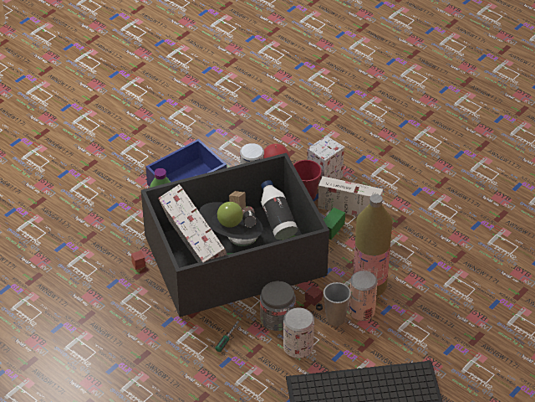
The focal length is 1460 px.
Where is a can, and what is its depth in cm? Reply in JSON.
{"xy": [363, 296], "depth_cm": 357.4}
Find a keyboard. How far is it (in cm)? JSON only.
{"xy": [368, 384], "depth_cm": 348.4}
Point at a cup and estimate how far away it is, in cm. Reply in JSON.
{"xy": [336, 302], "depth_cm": 355.7}
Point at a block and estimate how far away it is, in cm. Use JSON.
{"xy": [238, 198], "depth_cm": 374.5}
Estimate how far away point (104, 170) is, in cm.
402.7
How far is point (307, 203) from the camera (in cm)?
372.7
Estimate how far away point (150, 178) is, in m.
3.95
